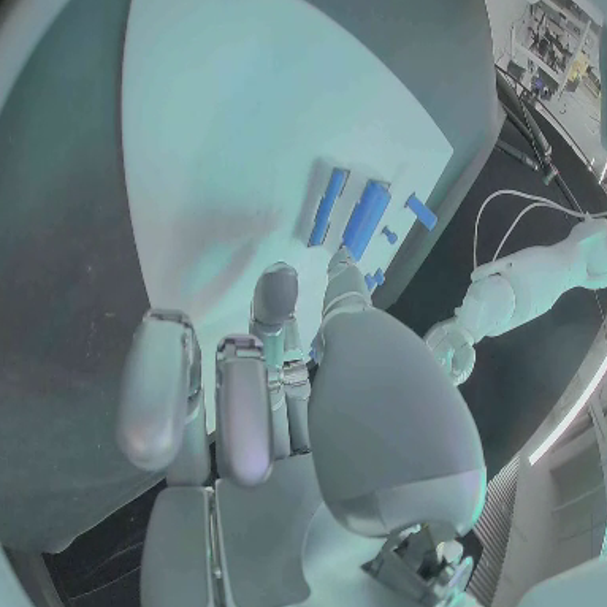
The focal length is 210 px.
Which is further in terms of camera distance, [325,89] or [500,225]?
[500,225]

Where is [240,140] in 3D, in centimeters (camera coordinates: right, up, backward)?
(-3.1, 6.3, -9.1)

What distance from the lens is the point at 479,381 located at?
2.371ft

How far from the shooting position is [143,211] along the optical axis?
7.9 cm

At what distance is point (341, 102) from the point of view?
10.9 cm

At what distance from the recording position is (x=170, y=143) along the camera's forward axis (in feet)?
0.234

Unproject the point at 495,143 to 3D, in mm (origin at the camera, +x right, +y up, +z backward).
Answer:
(562, 410, -417)

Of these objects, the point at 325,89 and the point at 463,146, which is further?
the point at 463,146

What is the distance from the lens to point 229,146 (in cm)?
9.0

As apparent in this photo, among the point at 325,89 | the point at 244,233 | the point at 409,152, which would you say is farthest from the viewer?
the point at 409,152

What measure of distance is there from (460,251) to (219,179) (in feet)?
2.491

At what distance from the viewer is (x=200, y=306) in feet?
0.458

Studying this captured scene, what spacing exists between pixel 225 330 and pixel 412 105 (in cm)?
22.8

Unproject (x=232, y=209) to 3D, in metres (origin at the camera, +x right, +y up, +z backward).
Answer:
(-0.040, 0.042, -0.113)

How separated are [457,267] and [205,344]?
30.46 inches

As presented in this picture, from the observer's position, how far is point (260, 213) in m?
0.128

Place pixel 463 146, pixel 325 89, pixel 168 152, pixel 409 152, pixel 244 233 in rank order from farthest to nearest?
1. pixel 463 146
2. pixel 409 152
3. pixel 244 233
4. pixel 325 89
5. pixel 168 152

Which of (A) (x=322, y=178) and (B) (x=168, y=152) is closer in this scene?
(B) (x=168, y=152)

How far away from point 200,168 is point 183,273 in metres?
0.050

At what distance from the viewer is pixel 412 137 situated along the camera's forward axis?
0.570 ft

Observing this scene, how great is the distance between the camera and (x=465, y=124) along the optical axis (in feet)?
0.744

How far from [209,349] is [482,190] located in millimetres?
781

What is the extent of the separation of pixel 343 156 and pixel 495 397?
1.077 meters
